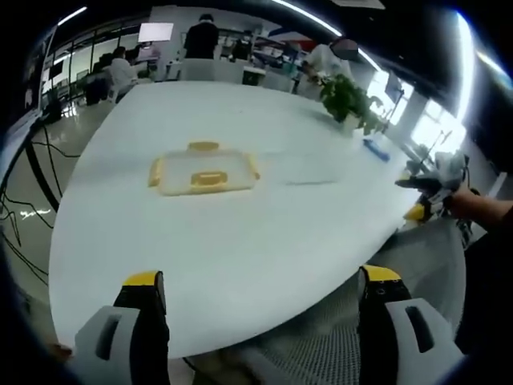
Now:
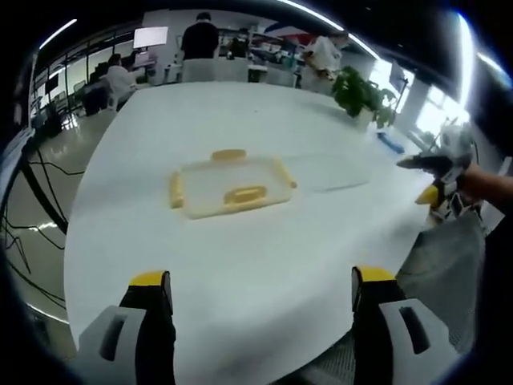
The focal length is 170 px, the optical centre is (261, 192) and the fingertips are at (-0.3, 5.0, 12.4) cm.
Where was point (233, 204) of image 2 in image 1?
[198, 186]
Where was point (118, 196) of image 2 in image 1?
[108, 174]
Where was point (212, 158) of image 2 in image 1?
[188, 147]
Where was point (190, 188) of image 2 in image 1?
[166, 170]
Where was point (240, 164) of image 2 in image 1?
[212, 154]
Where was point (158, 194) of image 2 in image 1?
[140, 174]
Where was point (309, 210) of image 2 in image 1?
[269, 198]
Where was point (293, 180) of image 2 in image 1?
[257, 172]
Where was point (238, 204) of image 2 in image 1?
[202, 186]
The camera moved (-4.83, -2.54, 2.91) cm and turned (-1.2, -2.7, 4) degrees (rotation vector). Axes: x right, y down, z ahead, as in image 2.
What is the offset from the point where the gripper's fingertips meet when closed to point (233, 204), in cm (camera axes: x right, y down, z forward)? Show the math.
In image 1: (198, 186)
Lens distortion: too large to triangulate
Depth by eye: about 23.0 cm
Right of the camera = (x - centre x) * depth / focal length = (233 - 261) * 23.0 / 170 = -3.8 cm
Down from the camera = (y - centre y) * depth / focal length = (204 - 192) * 23.0 / 170 = 1.6 cm
Offset = (right, down, depth) - fingertips = (-3.8, 1.6, 23.0) - (-0.3, 5.0, 12.4) = (-3.5, -3.4, 10.6) cm
Between the fingers? no
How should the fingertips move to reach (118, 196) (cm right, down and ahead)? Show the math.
In image 1: (108, 174)
Lens distortion: too large to triangulate
Depth by eye: about 20.7 cm
Right of the camera: about -23.8 cm
Down from the camera: about 0.6 cm
Offset = (right, down, depth) - fingertips = (-23.8, 0.6, 20.7) - (-0.3, 5.0, 12.4) = (-23.5, -4.4, 8.3) cm
Between the fingers? no
